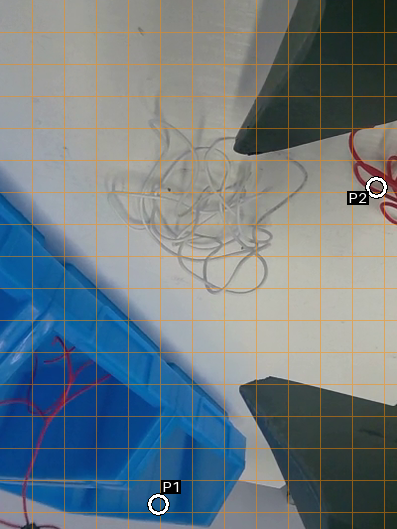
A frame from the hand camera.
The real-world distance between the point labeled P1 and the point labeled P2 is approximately 40.1 cm.
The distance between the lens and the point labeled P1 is 42.3 cm.
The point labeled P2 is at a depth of 19.9 cm.
